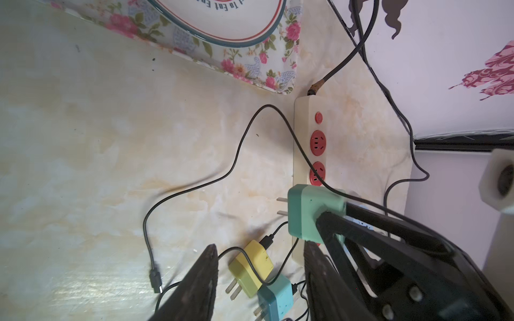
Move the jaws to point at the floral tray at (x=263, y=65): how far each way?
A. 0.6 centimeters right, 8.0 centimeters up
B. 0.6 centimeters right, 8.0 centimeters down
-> A
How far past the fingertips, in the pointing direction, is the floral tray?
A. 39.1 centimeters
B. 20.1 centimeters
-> B
